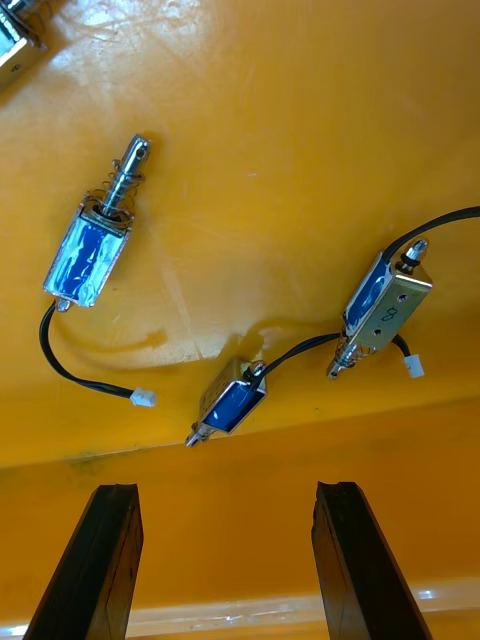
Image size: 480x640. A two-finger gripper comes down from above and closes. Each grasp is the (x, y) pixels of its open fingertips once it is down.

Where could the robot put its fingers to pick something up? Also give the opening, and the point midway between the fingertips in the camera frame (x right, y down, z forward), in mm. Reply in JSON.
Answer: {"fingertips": [[189, 363], [419, 317]], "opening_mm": 86, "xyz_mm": [26, 12, 146]}

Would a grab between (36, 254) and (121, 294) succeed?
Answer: Yes

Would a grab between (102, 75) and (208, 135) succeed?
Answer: No

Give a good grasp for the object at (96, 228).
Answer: [[44, 183], [165, 247]]

